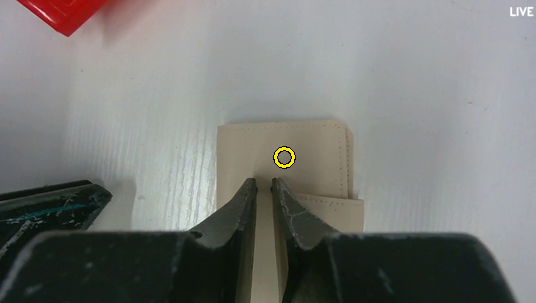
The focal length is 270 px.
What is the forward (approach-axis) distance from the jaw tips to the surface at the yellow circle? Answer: About 0.012m
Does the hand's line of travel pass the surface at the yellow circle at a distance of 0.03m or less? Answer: Yes
